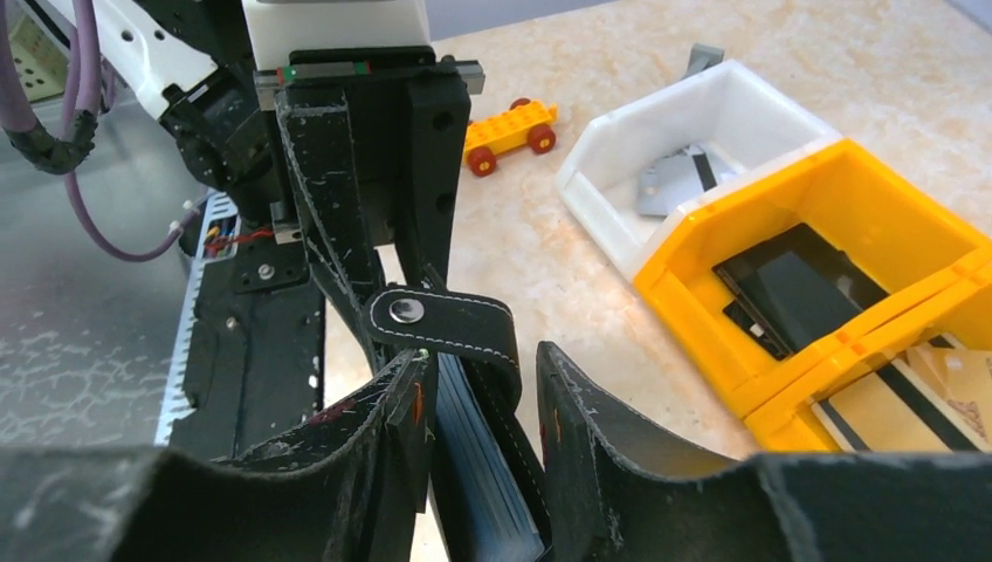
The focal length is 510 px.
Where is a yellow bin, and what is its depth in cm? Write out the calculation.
Pixel: (910, 245)
Endpoints: (690, 355), (909, 184)
Size in the image = √((909 - 690)² + (355 - 184)²) = 278 px
True size ≈ 18.4 cm
Distance from the camera = focal length × true size / size in the image = 510 × 18.4 / 278 = 33.8 cm
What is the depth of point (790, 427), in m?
0.292
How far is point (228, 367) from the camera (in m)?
0.410
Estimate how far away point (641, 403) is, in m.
0.356
